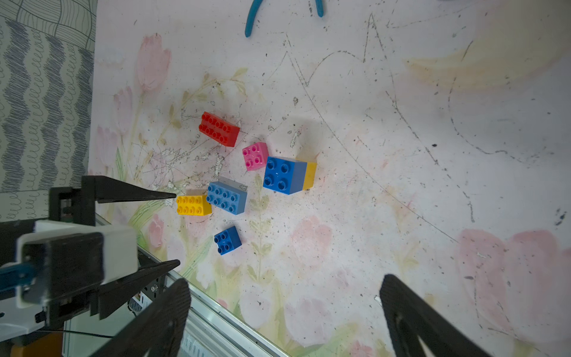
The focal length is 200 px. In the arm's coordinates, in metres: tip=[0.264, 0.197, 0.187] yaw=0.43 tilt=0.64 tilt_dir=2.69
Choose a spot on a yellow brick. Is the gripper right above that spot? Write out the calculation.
Yellow brick: at (312, 165)
Going straight down, the gripper lands at: (342, 219)
Error right in the image ≈ -0.033 m
Error up in the image ≈ 0.064 m
Image right, in the arm's axes = (cos(yaw), sin(yaw)) = (cos(0.43), sin(0.43)) = (0.909, 0.417)
Image up, in the arm's axes = (-sin(yaw), cos(yaw)) = (-0.417, 0.909)
Move = error right × image right + error up × image up = -0.033 × (0.909, 0.417) + 0.064 × (-0.417, 0.909) = (-0.057, 0.044) m
Target = tip + move = (0.264, 0.197) + (-0.057, 0.044) = (0.207, 0.241) m
Distance to move = √((-0.057)² + 0.044²) = 0.072 m
Lined up (within 0.02 m)? 0.072 ≥ 0.02, so no
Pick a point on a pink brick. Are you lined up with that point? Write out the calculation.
Pink brick: at (254, 153)
Going straight down, the gripper lands at: (342, 219)
Error right in the image ≈ -0.118 m
Error up in the image ≈ 0.082 m
Image right, in the arm's axes = (cos(yaw), sin(yaw)) = (cos(0.43), sin(0.43)) = (0.909, 0.417)
Image up, in the arm's axes = (-sin(yaw), cos(yaw)) = (-0.417, 0.909)
Move = error right × image right + error up × image up = -0.118 × (0.909, 0.417) + 0.082 × (-0.417, 0.909) = (-0.141, 0.025) m
Target = tip + move = (0.264, 0.197) + (-0.141, 0.025) = (0.123, 0.222) m
Distance to move = √((-0.141)² + 0.025²) = 0.143 m
Lined up (within 0.02 m)? 0.143 ≥ 0.02, so no
